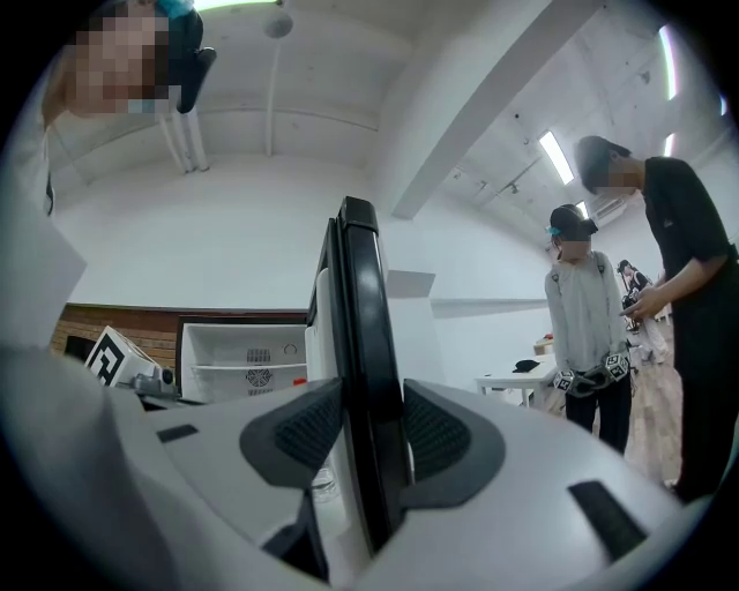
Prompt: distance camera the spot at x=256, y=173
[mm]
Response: 1281 millimeters

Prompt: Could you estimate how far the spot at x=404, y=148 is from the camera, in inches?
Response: 43.1 inches

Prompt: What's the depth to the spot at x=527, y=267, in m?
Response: 2.699 meters

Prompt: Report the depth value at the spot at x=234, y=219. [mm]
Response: 1076 millimeters

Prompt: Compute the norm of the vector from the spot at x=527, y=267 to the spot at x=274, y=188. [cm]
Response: 410.5 centimeters

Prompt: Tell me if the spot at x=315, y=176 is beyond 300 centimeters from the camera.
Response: no

